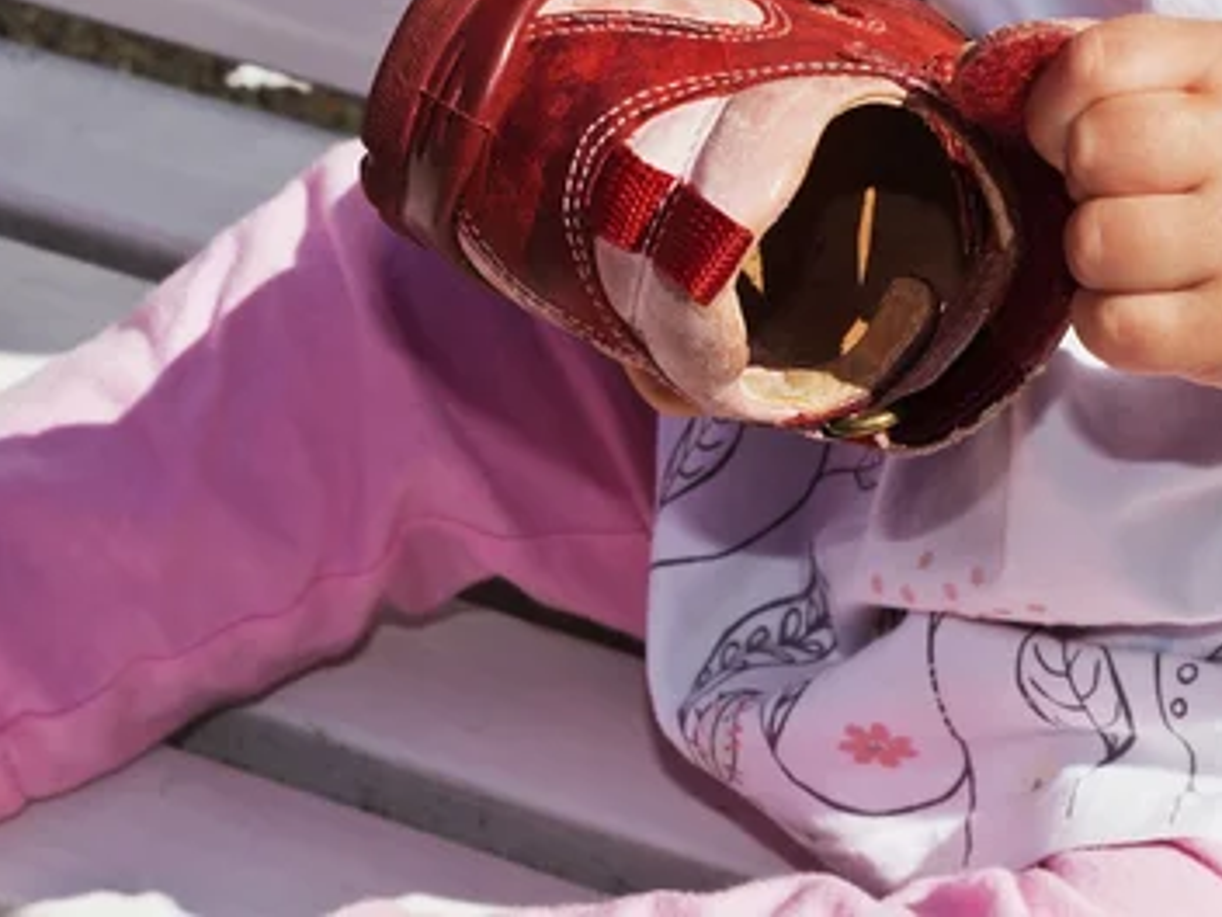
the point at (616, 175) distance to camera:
28.7 inches
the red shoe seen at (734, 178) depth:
28.4 inches
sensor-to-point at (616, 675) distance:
35.9 inches
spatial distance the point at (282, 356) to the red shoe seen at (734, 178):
7.5 inches
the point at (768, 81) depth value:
28.8 inches
